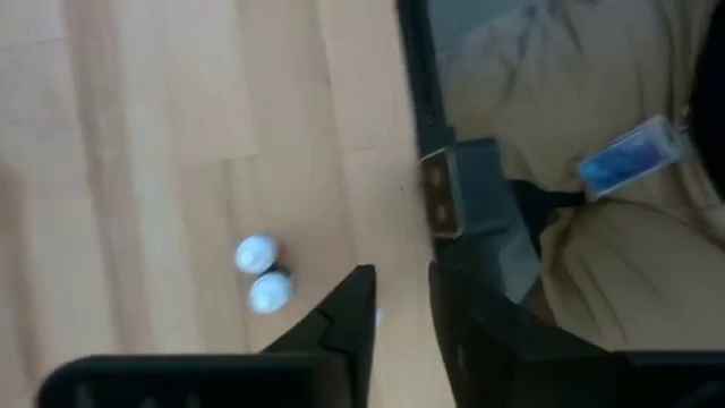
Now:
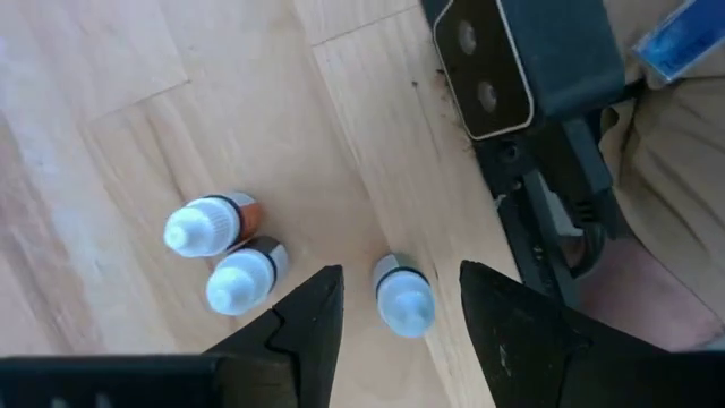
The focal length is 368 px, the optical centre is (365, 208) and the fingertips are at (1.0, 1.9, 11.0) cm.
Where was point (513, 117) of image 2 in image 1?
[451, 230]
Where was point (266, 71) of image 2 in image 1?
[311, 159]
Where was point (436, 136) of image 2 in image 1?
[408, 225]
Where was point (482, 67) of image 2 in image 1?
[441, 196]
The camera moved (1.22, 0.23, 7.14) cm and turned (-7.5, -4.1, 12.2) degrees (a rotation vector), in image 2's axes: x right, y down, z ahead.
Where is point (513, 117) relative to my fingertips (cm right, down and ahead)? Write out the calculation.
Match in image 1: (451, 230)
Lens distortion: small
With the camera's turn undone = (451, 230) rotated by (7.5, 4.1, -12.2) degrees = (477, 160)
Shift in y = 160 - 117 = 43 px
Pixels from centre = 160 - 208 = -48 px
Depth = (focal length * move down - pixels from centre * move ahead) / shift = (368 * 0.23 - (-48) * 7.14) / 43 = (84.64 - (-342.72)) / 43 = 427.36 / 43 = 9.9 cm
Right of the camera = (x - centre x) * depth / focal length = (513 - 365) * 9.9 / 368 = 4.0 cm
Down from the camera = (y - centre y) * depth / focal length = (117 - 208) * 9.9 / 368 = -2.4 cm
Offset = (right, down, depth) - fingertips = (4.0, -2.4, 9.9) - (1.0, 1.9, 11.0) = (3.0, -4.3, -1.1) cm
Would the fingertips close on that exact spot? no
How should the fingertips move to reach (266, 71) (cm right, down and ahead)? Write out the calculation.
Match in image 1: (311, 159)
Lens distortion: small
With the camera's turn undone = (311, 159) rotated by (7.5, 4.1, -12.2) degrees = (322, 120)
Shift in x = 322 - 266 = 56 px
Pixels from centre = 322 - 365 = -43 px
Depth = (focal length * move right - pixels from centre * move ahead) / shift = (368 * 1.22 - (-43) * 7.14) / 56 = (448.96 - (-307.02)) / 56 = 755.98 / 56 = 13.5 cm
Right of the camera = (x - centre x) * depth / focal length = (266 - 365) * 13.5 / 368 = -3.6 cm
Down from the camera = (y - centre y) * depth / focal length = (71 - 208) * 13.5 / 368 = -5.0 cm
Offset = (right, down, depth) - fingertips = (-3.6, -5.0, 13.5) - (1.0, 1.9, 11.0) = (-4.6, -6.9, 2.5) cm
Would the fingertips close on that exact spot? no
